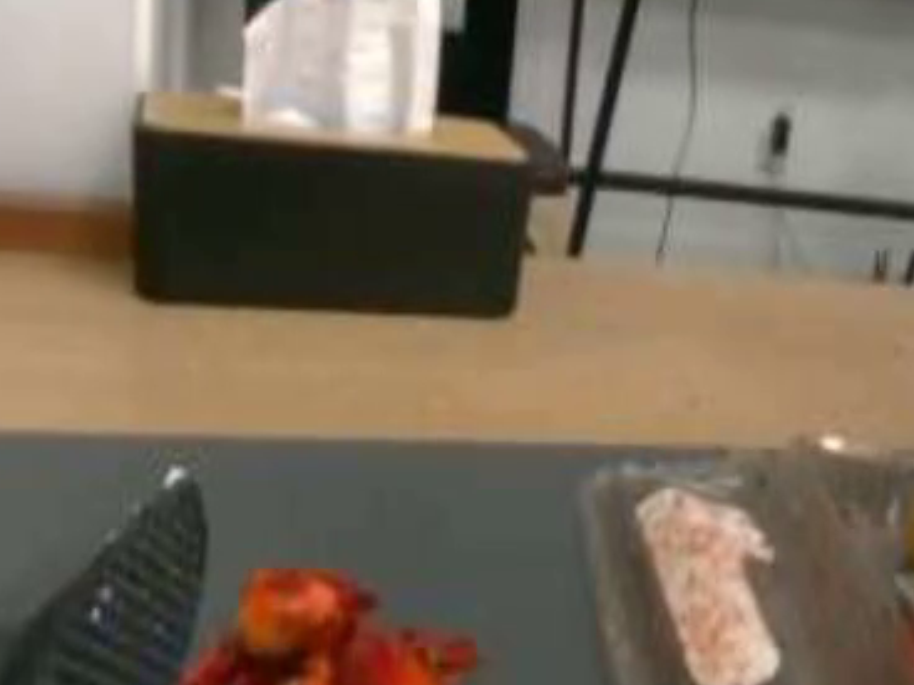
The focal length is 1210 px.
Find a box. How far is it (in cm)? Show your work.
Pixel: (252, 217)
Edges: (134, 195), (528, 216)
Apparent size = √((528 − 134)² + (216 − 195)²) = 395 px
True size ≈ 22.5 cm
Distance from the camera = focal length × true size / apparent size = 1210 × 22.5 / 395 = 68.9 cm
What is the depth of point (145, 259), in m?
0.676
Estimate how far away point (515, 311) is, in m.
0.759
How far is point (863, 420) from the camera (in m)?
0.705
